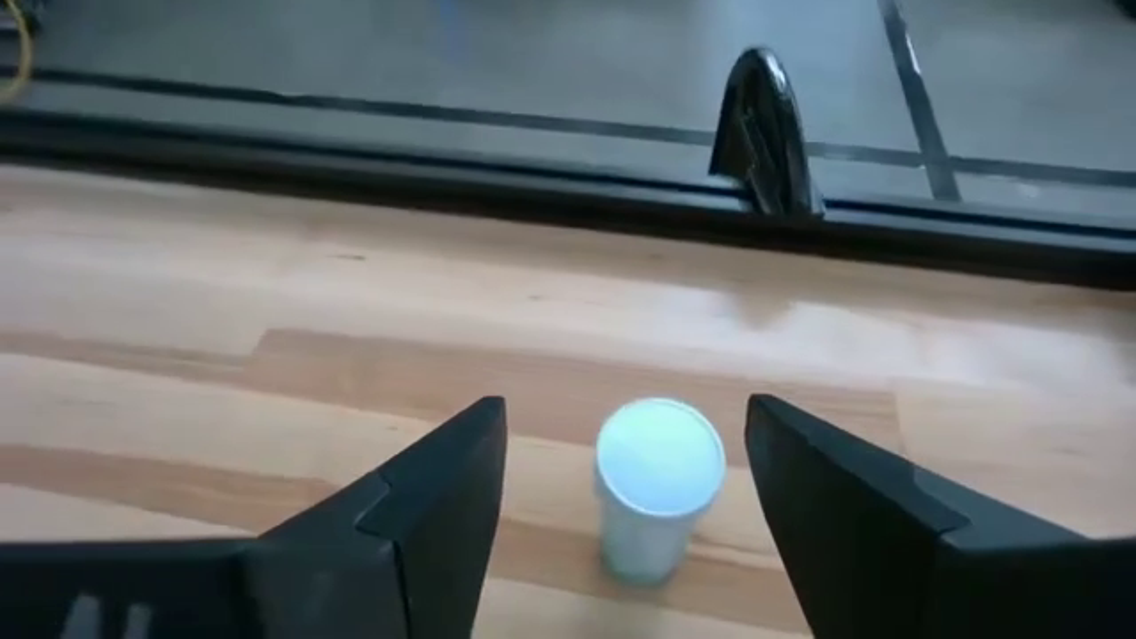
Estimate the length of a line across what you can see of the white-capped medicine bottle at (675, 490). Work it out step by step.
Real span: about 2.4 cm
Edges: (595, 490), (721, 490)
Span in pixels = 721 - 595 = 126 px
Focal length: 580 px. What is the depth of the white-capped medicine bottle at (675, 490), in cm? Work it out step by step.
Distance = focal length * real span / span in pixels = 580 * 2.4 / 126 = 11.0 cm
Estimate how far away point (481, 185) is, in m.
0.24
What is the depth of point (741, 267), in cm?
22.6
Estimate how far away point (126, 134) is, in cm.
26.3
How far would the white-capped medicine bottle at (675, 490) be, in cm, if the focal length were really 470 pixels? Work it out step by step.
Distance = focal length * real span / span in pixels = 470 * 2.4 / 126 = 9.0 cm
